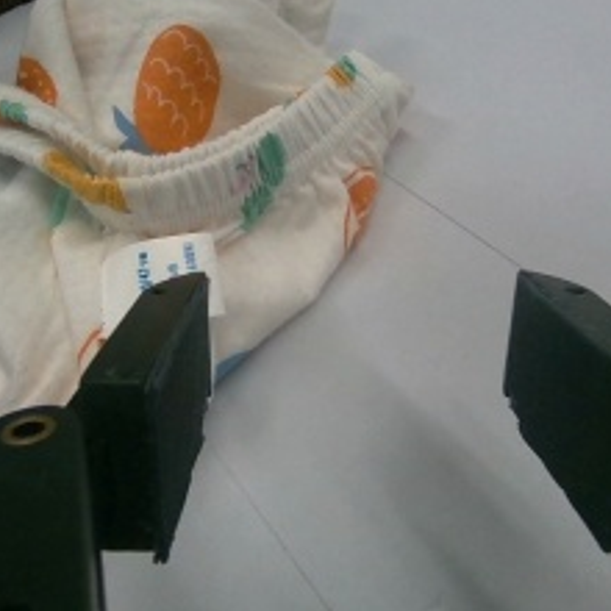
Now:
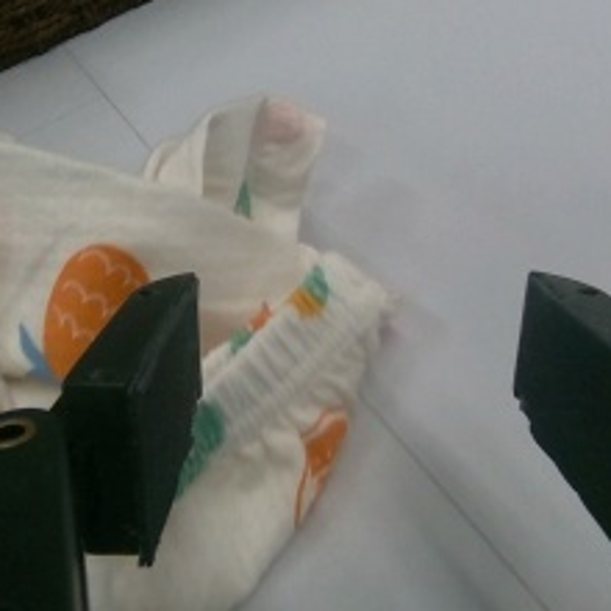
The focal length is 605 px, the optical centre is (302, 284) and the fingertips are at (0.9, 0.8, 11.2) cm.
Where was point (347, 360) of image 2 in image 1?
[374, 127]
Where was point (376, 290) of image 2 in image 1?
[393, 78]
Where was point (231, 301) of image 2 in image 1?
[280, 83]
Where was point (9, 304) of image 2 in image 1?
[103, 92]
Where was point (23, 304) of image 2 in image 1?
[115, 89]
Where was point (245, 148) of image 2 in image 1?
out of view
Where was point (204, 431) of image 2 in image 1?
[270, 163]
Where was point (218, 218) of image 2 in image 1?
[265, 14]
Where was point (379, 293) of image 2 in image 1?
[395, 80]
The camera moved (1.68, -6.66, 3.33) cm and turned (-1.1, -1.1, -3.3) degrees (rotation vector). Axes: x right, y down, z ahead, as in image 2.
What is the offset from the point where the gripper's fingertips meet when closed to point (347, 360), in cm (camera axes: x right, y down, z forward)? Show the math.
Match in image 1: (374, 127)
Lens distortion: small
Corrected for the turn = (374, 127) rotated by (1.1, 1.1, 3.3) degrees = (396, 119)
Disparity in y = 119 − 360 = -241 px
Pixels from centre = 119 − 284 = -165 px
Depth = (focal length × move down − pixels from centre × move ahead) / disparity = (605 × (-6.66) − (-165) × 3.33) / (-241) = (-4029.3 − (-549.45)) / (-241) = -3479.85 / (-241) = 14.4 cm
Right of the camera = (x − centre x) × depth / focal length = (347 − 302) × 14.4 / 605 = 1.1 cm
Down from the camera = (y − centre y) × depth / focal length = (360 − 284) × 14.4 / 605 = 1.8 cm
From the fingertips = (right, down, depth) − fingertips = (1.1, 1.8, 14.4) − (0.9, 0.8, 11.2) = (0.2, 1.0, 3.2) cm
If I closed now, would that point be between the fingertips? no
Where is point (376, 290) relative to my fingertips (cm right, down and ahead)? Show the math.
Match in image 1: (393, 78)
Lens distortion: small
Corrected for the turn = (393, 78) rotated by (1.1, 1.1, 3.3) degrees = (418, 70)
Disparity in y = 70 − 290 = -220 px
Pixels from centre = 70 − 284 = -214 px
Depth = (focal length × move down − pixels from centre × move ahead) / disparity = (605 × (-6.66) − (-214) × 3.33) / (-220) = (-4029.3 − (-712.62)) / (-220) = -3316.68 / (-220) = 15.1 cm
Right of the camera = (x − centre x) × depth / focal length = (376 − 302) × 15.1 / 605 = 1.8 cm
Down from the camera = (y − centre y) × depth / focal length = (290 − 284) × 15.1 / 605 = 0.1 cm
From the fingertips = (right, down, depth) − fingertips = (1.8, 0.1, 15.1) − (0.9, 0.8, 11.2) = (0.9, -0.7, 3.9) cm
If I closed now, would that point be between the fingertips? no
